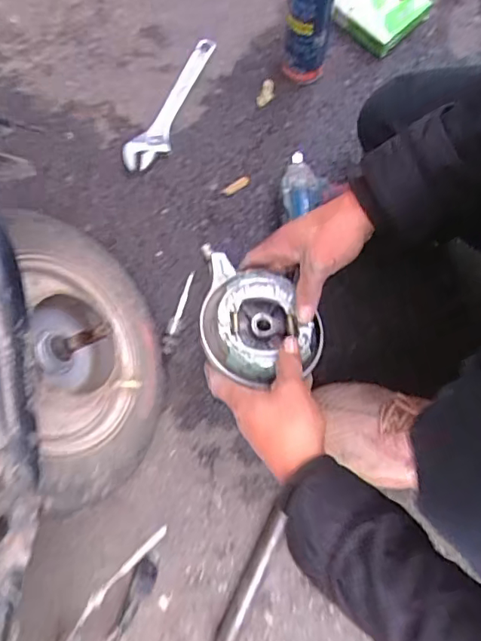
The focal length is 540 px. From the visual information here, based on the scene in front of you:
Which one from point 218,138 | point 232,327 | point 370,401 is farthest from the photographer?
point 218,138

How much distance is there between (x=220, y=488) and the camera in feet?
2.33

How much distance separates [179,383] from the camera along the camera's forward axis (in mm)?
729

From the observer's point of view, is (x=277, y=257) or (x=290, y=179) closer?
(x=277, y=257)

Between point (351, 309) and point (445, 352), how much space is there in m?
0.15

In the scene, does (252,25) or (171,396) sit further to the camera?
(252,25)

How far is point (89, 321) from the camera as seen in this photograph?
0.60 m

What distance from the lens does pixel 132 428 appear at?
24.31 inches

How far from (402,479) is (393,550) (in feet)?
1.07

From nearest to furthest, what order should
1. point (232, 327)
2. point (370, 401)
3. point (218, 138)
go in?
point (232, 327) → point (370, 401) → point (218, 138)

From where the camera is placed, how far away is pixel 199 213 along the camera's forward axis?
31.29 inches

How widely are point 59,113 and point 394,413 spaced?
0.67 m

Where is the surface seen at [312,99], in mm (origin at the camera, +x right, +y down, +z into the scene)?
(111, -341, 831)

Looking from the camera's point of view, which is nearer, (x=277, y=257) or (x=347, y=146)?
(x=277, y=257)

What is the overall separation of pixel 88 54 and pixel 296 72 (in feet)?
1.12

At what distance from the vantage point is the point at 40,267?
603mm

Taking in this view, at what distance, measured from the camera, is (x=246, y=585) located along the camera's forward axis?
0.67m

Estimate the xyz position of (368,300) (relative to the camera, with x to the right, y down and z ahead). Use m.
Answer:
(0.179, -0.028, 0.752)

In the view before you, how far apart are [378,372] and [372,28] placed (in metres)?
0.53

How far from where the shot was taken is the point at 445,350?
77.2cm

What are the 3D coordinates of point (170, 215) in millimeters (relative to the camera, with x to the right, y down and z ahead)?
(-104, -156, 795)

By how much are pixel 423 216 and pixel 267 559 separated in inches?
17.68

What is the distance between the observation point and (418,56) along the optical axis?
2.724 feet
